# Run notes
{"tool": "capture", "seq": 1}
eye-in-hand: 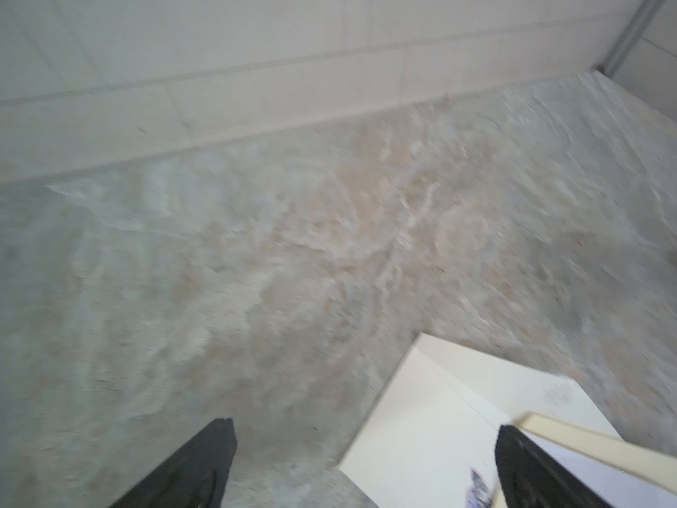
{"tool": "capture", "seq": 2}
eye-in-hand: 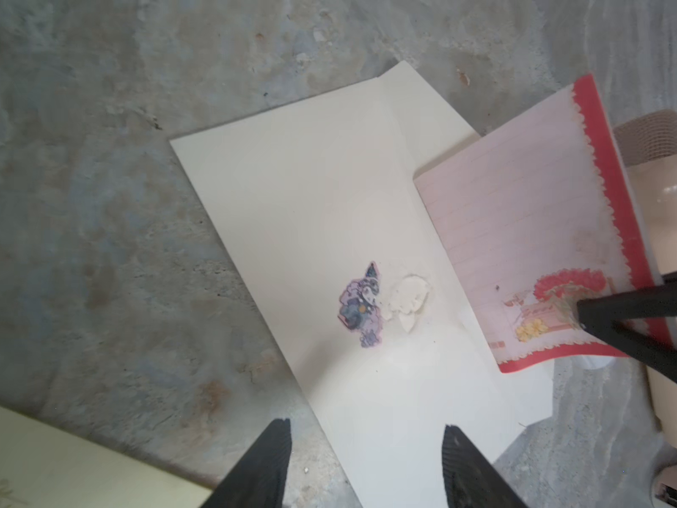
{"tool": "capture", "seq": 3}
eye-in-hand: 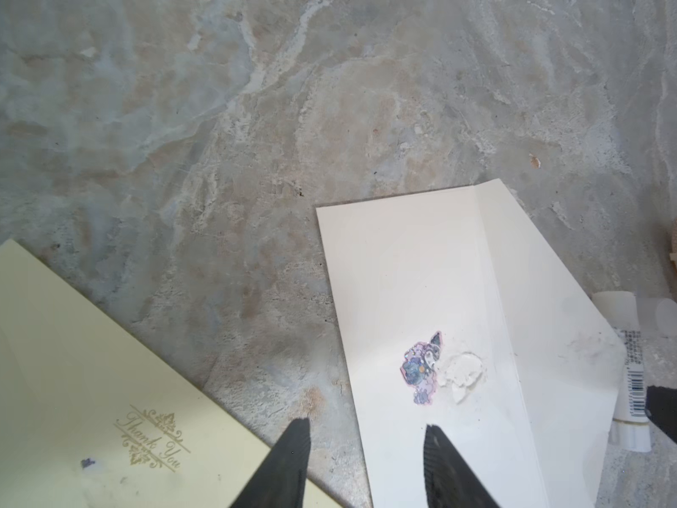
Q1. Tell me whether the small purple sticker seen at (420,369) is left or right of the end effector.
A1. To bring the tool in line with the small purple sticker seen at (420,369), nudge it right.

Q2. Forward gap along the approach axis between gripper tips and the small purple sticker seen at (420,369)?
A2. The remaining forward travel before the fingers are even with the small purple sticker seen at (420,369) is 69 mm.

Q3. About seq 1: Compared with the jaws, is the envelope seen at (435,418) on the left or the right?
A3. To reach the envelope seen at (435,418), the hand has to go right.

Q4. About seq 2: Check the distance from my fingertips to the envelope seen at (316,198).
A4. The envelope seen at (316,198) lies roughly 102 mm from the fingertips.

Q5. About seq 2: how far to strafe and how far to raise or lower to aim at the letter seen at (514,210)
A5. In its own frame, the gripper should go toward the letter seen at (514,210) by 80 mm right and 47 mm up.

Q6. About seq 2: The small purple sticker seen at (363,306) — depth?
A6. The picture puts the small purple sticker seen at (363,306) at a depth of 150 mm.

